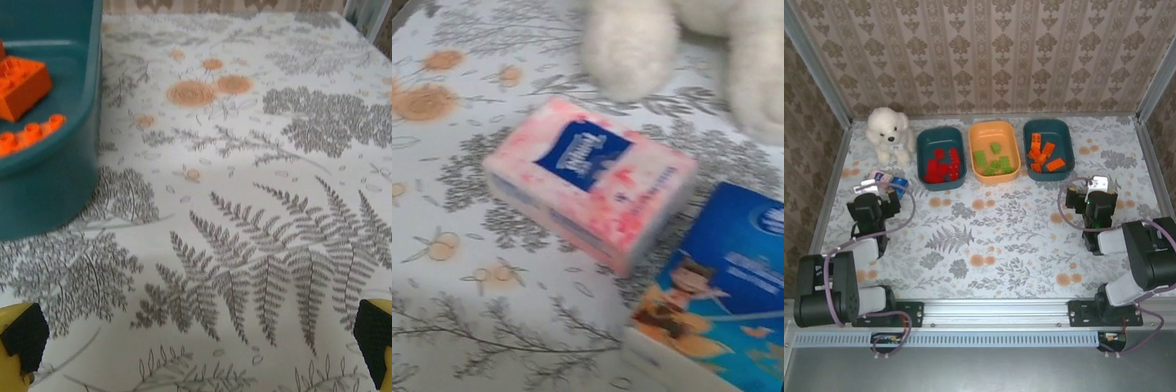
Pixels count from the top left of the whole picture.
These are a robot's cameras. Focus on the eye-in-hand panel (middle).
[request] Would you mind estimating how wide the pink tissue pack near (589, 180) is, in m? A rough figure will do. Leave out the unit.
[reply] 0.05
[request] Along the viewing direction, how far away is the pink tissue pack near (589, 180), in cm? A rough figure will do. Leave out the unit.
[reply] 19
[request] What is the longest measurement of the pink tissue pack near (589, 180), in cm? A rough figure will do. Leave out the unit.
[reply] 7
